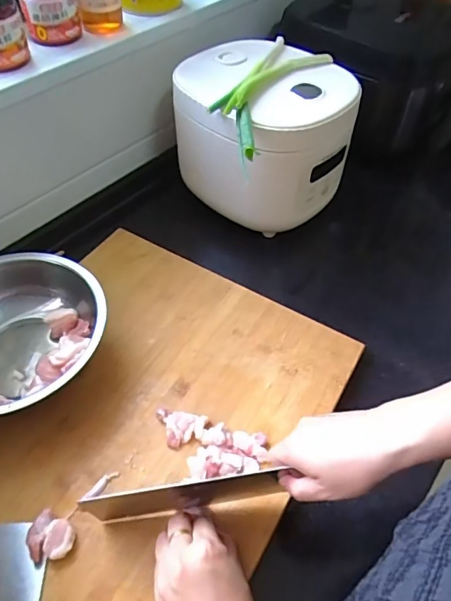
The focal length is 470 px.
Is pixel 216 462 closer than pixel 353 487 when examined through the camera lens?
No

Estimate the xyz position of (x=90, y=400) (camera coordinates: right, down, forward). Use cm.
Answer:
(-14.6, 10.7, 51.5)

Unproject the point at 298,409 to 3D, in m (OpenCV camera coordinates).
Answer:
(0.079, 0.116, 0.510)

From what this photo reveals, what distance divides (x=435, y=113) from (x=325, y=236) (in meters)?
0.290

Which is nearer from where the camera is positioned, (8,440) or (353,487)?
(353,487)

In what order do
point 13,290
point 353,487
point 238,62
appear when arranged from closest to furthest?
point 353,487 → point 13,290 → point 238,62

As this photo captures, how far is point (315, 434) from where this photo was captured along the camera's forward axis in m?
0.372

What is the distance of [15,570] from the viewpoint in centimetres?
41.8

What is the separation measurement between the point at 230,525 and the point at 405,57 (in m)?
0.634

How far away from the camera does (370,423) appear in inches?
14.10

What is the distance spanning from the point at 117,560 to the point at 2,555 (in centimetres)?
10.2

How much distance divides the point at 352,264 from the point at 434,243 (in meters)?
0.164

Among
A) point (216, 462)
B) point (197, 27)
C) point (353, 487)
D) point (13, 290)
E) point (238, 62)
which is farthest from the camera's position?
point (197, 27)

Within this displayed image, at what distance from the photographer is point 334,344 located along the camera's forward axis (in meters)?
0.561

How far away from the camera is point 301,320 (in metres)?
0.583

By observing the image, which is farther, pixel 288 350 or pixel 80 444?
pixel 288 350

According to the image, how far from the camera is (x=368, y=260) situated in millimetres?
945

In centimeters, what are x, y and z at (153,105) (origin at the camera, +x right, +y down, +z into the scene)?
(-11.1, -30.4, 71.5)

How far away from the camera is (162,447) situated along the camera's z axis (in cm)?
48.7

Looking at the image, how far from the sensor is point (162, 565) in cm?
37.2

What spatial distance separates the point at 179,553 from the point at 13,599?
0.517 feet

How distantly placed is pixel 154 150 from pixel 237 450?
49.4 centimetres

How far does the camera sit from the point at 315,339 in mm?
564
